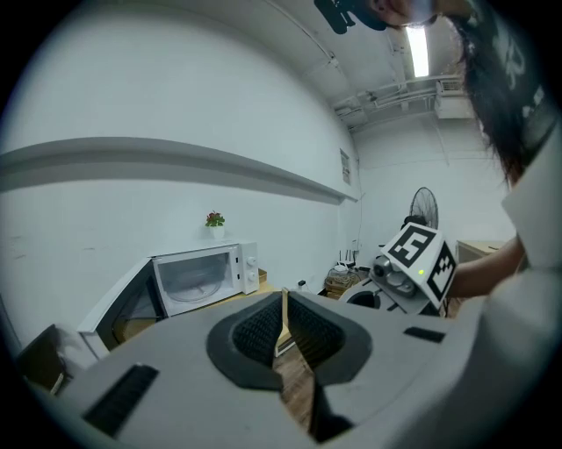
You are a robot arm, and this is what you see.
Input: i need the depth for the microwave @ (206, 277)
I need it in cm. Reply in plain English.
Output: In camera coordinates, the microwave @ (206, 277) has a depth of 62.5 cm.
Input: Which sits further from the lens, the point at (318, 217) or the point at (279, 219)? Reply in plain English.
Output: Between the point at (318, 217) and the point at (279, 219), the one that lies farther from the camera is the point at (318, 217).
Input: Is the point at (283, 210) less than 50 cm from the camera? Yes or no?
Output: No
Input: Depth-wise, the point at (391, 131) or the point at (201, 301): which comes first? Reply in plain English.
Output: Between the point at (391, 131) and the point at (201, 301), the one that comes first in depth is the point at (201, 301).
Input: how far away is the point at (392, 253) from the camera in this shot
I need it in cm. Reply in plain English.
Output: Relative to the camera, the point at (392, 253) sits at a depth of 14.3 cm.
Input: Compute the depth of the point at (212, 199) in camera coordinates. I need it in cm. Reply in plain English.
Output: The point at (212, 199) appears at a camera distance of 77.6 cm.
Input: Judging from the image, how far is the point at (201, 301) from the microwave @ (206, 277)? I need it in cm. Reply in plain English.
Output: distance from the point at (201, 301) to the microwave @ (206, 277) is roughly 19.9 cm
